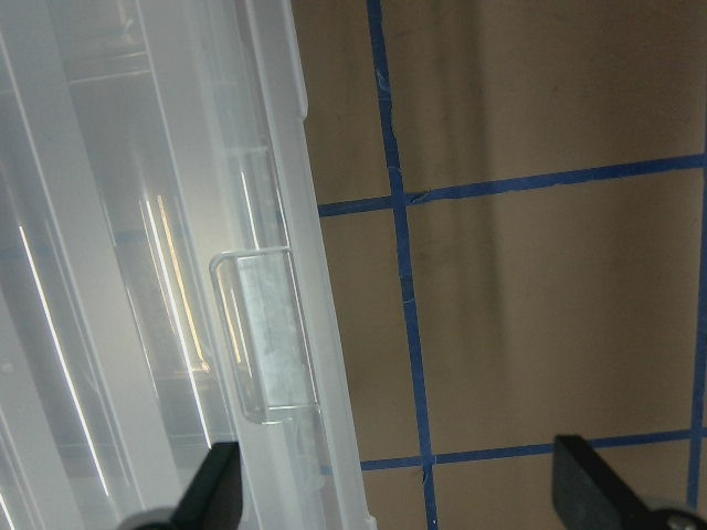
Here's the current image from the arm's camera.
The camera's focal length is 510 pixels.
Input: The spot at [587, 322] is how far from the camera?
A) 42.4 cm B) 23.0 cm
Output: A
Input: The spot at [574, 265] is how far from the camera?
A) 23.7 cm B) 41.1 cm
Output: B
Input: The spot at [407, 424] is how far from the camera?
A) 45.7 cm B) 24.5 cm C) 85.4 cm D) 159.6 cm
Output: A
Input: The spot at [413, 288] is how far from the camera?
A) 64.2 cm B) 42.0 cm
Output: B
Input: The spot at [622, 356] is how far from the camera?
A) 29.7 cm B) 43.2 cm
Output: B
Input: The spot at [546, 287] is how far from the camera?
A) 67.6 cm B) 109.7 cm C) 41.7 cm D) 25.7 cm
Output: C
